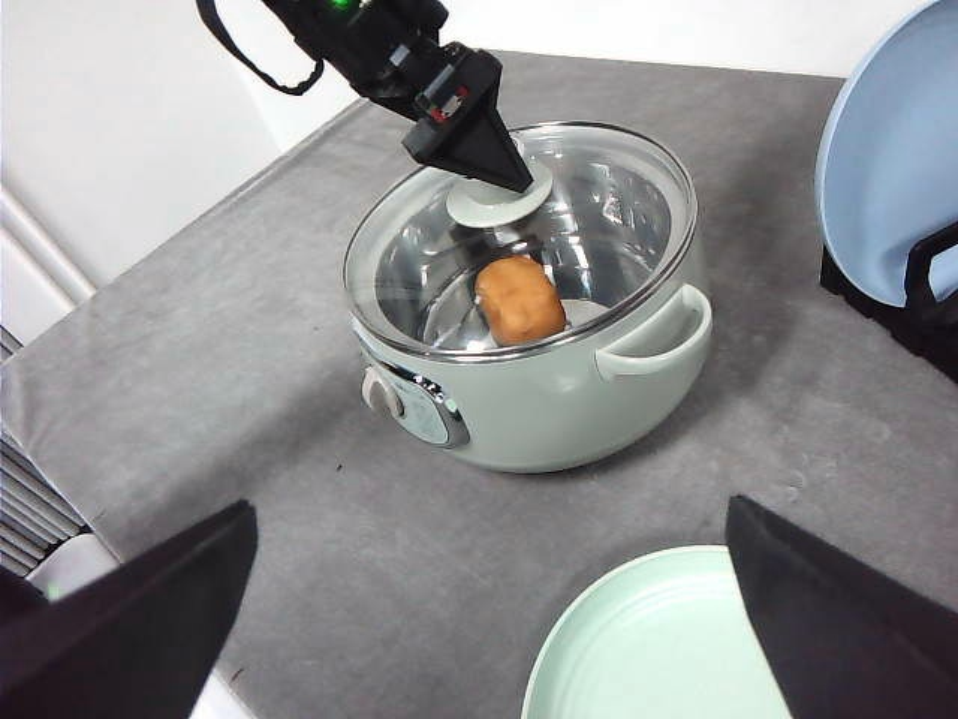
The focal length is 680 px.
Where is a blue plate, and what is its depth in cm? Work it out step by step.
Position in the image: (886, 176)
Edges: (886, 36), (886, 303)
Apparent size = 303 - 36 = 267 px
True size ≈ 16.9 cm
Distance = focal length * true size / apparent size = 680 * 16.9 / 267 = 43.0 cm
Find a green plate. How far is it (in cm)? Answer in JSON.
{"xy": [656, 643], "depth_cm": 37.7}
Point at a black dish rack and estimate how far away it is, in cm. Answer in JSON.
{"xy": [922, 325], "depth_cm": 45.3}
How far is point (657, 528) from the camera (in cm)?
43.1
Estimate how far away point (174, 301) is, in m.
0.756
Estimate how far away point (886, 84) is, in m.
0.421
